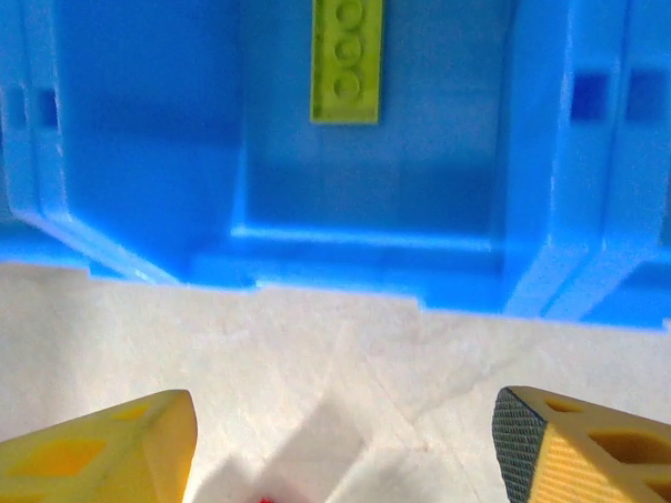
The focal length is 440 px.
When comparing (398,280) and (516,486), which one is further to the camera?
(398,280)

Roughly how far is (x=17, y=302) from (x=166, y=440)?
0.914 ft

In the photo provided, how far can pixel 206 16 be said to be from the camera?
19.1 cm

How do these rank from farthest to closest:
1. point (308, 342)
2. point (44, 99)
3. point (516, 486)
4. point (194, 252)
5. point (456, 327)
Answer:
1. point (308, 342)
2. point (456, 327)
3. point (194, 252)
4. point (44, 99)
5. point (516, 486)

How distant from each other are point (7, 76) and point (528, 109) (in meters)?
0.155

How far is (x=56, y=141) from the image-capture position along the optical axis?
0.128m

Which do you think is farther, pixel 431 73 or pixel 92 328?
pixel 92 328

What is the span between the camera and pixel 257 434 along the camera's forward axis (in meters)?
0.258

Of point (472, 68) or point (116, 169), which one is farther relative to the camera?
point (472, 68)

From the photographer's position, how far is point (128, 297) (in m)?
0.266

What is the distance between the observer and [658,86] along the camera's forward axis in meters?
0.087

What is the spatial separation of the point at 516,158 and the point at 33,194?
15.4 centimetres

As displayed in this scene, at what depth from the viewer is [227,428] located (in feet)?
0.862

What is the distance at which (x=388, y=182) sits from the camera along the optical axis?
0.697ft

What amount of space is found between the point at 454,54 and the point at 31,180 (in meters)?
0.174

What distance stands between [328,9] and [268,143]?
6.9 centimetres

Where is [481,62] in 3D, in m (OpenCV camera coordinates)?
(0.066, -0.085, 0.195)

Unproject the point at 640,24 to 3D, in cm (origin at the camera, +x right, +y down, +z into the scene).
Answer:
(6.1, -4.6, 8.6)

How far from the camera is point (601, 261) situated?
0.101 metres

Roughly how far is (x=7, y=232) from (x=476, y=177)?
0.798 ft

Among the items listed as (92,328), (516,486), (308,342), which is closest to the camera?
(516,486)

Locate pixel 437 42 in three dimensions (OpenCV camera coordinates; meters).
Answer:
(0.047, -0.096, 0.198)

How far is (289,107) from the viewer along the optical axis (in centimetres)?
22.0
